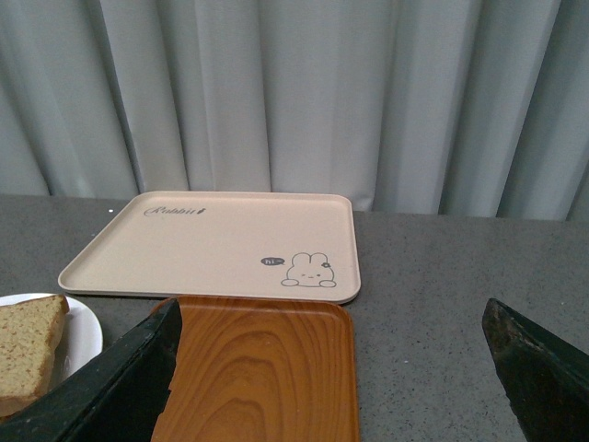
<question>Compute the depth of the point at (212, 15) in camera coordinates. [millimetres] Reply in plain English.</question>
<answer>The point at (212, 15) appears at a camera distance of 486 mm.</answer>
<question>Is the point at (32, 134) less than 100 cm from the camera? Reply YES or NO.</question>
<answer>YES</answer>
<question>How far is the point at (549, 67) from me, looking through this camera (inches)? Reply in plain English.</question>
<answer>The camera is separated from the point at (549, 67) by 20.2 in.</answer>
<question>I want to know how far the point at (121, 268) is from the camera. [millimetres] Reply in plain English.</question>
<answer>The distance between the lens and the point at (121, 268) is 494 mm.</answer>
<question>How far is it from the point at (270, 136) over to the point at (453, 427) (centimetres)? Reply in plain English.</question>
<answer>Taking depth into account, the point at (270, 136) and the point at (453, 427) are 46.6 cm apart.</answer>
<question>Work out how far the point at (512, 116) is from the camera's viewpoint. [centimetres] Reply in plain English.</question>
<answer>The distance between the lens and the point at (512, 116) is 52.8 cm.</answer>
